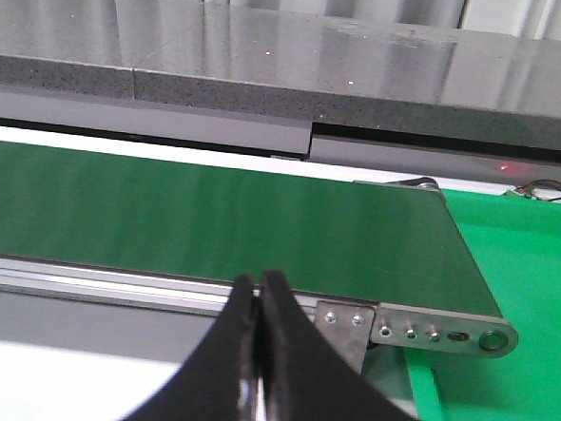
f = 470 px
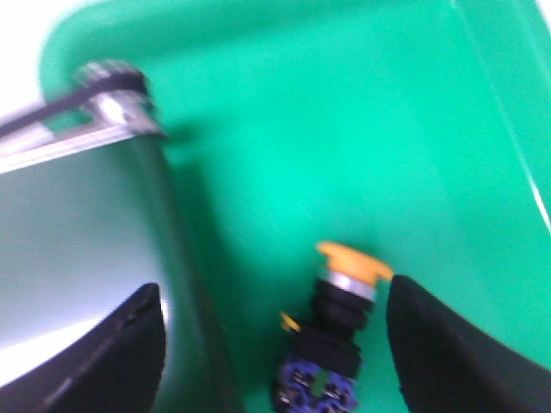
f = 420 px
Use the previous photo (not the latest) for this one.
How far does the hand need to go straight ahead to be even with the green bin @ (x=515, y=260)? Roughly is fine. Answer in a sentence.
The approach-axis offset between the TCP and the green bin @ (x=515, y=260) is 29 cm.
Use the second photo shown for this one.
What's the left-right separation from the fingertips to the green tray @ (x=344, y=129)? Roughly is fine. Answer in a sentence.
Seen from the wrist camera, the green tray @ (x=344, y=129) is offset from the fingertips by 4 cm to the right.
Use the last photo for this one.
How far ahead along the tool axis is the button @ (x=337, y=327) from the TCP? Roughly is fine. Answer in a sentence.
The button @ (x=337, y=327) lies ahead of the gripper tips, along the gripper axis, by 6 cm.
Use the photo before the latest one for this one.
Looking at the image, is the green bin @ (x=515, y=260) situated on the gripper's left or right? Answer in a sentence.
The side of the gripper that the green bin @ (x=515, y=260) is on is the right.
